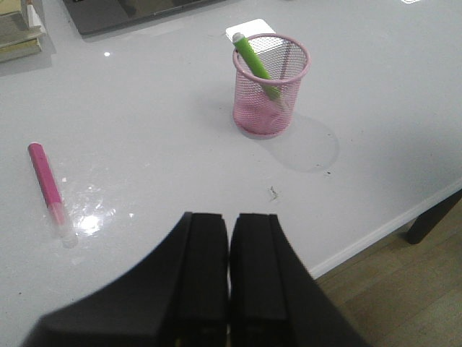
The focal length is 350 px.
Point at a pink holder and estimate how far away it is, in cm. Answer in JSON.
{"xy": [262, 117], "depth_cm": 43.5}
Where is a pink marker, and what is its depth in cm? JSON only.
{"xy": [53, 202], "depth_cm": 38.7}
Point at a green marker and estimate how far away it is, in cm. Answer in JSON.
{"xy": [241, 43], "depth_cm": 39.7}
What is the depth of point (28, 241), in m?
0.372
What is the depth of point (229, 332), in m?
0.081
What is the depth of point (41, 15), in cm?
60.8
